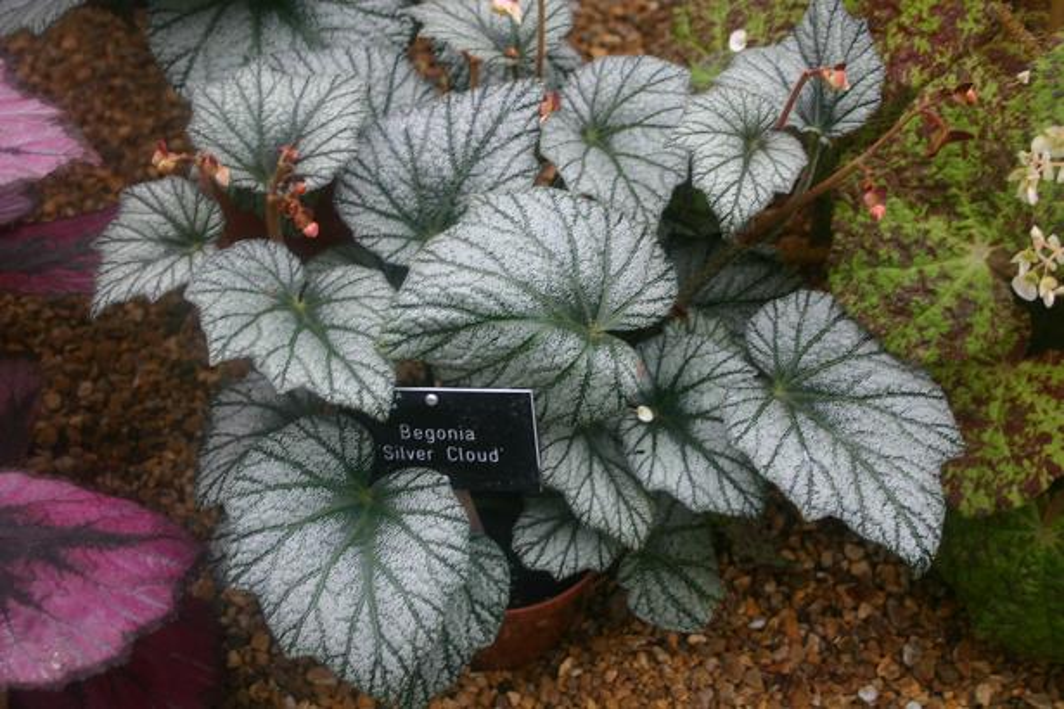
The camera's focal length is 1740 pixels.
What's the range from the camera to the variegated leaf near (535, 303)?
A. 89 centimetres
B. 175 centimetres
A

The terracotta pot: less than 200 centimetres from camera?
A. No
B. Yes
B

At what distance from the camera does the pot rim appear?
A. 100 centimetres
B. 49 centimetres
A

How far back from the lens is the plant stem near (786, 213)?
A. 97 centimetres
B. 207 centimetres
A

